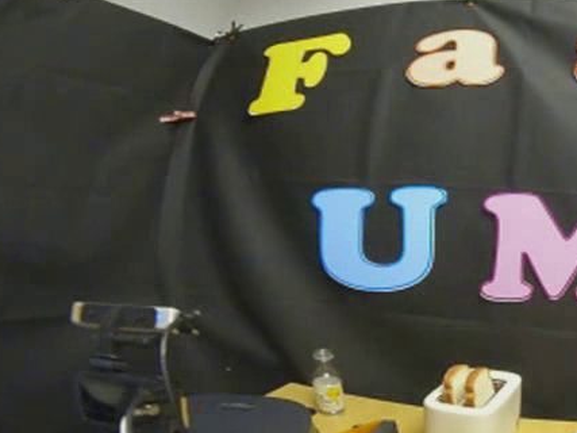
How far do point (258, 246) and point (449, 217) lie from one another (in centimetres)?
47.0

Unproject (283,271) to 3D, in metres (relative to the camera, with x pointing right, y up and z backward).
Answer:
(-0.015, -0.148, -1.015)

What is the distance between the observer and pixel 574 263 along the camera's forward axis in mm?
660

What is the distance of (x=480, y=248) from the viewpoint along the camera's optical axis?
0.79 metres

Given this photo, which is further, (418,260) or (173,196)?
(173,196)

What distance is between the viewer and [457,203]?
82.1cm

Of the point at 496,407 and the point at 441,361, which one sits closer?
the point at 496,407

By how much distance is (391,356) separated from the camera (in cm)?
90.1

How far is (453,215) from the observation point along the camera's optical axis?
0.82 metres

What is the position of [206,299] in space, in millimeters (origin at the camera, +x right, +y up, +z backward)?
(-241, -228, -1065)

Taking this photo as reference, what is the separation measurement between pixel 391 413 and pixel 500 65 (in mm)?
935

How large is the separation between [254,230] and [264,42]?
1.875 ft

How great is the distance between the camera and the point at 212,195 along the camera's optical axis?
104.9cm

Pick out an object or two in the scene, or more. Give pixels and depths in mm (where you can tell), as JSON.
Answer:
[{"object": "rice cooker", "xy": [250, 428]}, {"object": "toaster", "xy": [474, 417], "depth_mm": 527}]

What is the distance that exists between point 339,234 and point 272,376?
480mm

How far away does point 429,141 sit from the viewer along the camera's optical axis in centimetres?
86.7

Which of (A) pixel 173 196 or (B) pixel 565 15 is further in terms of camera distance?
(A) pixel 173 196

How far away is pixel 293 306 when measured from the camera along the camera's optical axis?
1010 millimetres
